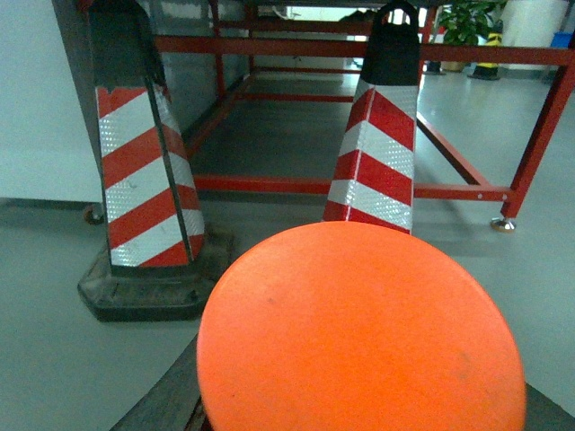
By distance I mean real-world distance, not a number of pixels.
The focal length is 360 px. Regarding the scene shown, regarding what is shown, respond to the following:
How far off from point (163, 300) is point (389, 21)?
780mm

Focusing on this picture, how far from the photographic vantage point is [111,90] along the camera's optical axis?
2.260ft

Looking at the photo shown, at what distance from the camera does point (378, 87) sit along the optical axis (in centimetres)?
73.1

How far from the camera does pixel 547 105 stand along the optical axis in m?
1.02

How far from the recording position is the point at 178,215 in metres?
0.81

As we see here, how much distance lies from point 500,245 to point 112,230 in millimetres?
1131

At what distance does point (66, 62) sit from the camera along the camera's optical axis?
906 mm

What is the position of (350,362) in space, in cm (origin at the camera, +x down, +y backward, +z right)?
(2.6, -6.9, 1.1)

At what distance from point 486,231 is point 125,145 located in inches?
44.59

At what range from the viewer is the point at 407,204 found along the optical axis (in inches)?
33.18

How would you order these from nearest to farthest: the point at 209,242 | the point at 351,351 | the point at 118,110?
the point at 351,351 → the point at 118,110 → the point at 209,242

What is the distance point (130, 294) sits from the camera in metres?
0.83

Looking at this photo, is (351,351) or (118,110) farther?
(118,110)

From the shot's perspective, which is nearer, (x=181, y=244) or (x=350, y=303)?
(x=350, y=303)

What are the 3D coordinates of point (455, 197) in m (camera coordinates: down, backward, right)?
(-0.085, -1.182, 0.532)

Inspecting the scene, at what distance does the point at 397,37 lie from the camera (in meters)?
0.70

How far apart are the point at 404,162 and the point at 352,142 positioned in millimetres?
125
